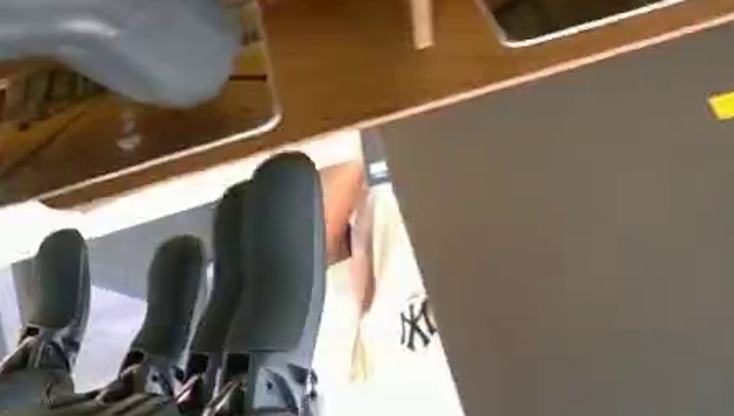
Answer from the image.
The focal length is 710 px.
estimated depth of the point at x=649, y=280 (centimeters)	32
depth to the point at x=555, y=393 (centimeters)	29
distance camera to the point at x=595, y=280 (centimeters)	32
the point at x=695, y=120 distance from lens (centimeters)	35
